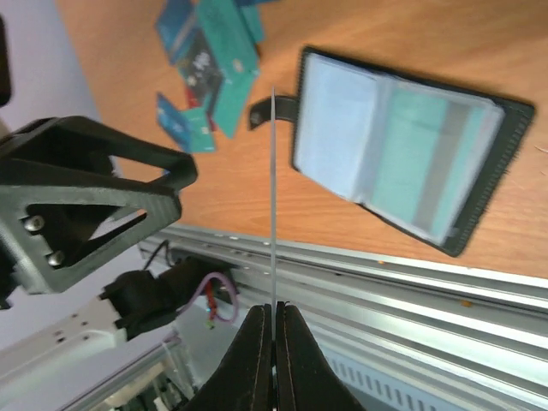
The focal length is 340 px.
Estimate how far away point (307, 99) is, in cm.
25.6
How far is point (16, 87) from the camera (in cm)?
64.3
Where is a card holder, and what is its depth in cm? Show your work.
Pixel: (415, 149)
Opposite edges: (298, 83), (498, 183)
Size in pixels = √((498 - 298)² + (183 - 83)²) = 224 px
Actual size ≈ 15.2 cm
Depth = focal length × actual size / size in pixels = 340 × 15.2 / 224 = 23.1 cm
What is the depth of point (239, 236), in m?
0.441
